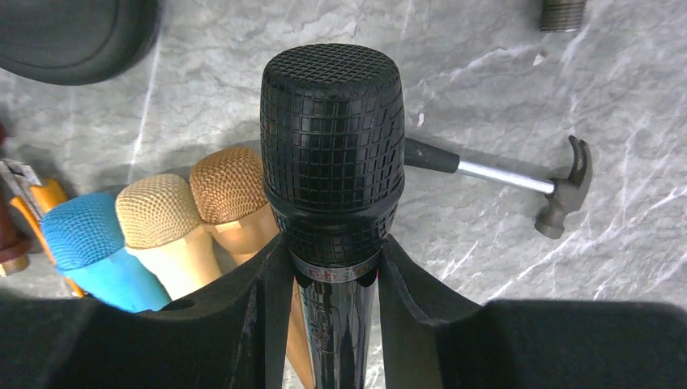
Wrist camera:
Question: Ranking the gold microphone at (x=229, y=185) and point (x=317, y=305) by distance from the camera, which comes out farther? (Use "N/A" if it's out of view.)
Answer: The gold microphone at (x=229, y=185).

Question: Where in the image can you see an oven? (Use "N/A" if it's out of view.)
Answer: N/A

